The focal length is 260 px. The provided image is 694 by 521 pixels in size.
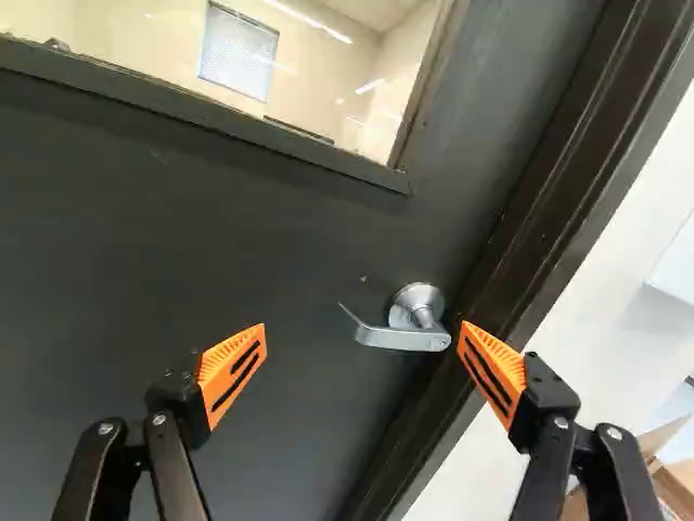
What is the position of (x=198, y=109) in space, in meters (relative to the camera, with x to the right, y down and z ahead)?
(-0.126, -0.130, 0.207)

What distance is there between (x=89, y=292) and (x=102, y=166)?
124 mm

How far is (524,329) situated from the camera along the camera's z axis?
311 millimetres

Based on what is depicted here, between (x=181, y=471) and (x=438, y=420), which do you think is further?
(x=438, y=420)

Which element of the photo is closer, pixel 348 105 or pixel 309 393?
pixel 348 105

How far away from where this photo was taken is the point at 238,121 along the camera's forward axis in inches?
8.54

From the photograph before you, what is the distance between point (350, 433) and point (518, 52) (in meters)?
0.571

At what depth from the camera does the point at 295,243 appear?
28.4 cm

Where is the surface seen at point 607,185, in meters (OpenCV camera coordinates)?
(0.246, -0.084, 0.247)

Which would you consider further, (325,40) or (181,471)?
(325,40)

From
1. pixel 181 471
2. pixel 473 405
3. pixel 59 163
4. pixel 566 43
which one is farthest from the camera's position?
pixel 473 405

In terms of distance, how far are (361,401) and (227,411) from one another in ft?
0.659

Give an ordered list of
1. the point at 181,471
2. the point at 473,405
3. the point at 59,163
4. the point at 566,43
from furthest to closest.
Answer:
the point at 473,405 > the point at 566,43 > the point at 59,163 > the point at 181,471

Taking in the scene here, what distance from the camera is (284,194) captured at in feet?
0.851

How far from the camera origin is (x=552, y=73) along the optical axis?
27.2 centimetres

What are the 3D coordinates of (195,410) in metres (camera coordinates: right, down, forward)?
(-0.071, 0.062, 0.115)

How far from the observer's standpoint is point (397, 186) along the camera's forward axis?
0.276 m

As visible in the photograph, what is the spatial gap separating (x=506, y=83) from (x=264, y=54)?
0.240 m

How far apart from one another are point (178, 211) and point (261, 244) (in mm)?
79

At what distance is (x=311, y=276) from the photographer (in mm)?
306

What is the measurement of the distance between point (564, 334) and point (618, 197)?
0.648ft

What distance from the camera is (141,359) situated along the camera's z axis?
293 millimetres

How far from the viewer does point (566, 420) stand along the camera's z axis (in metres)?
0.107
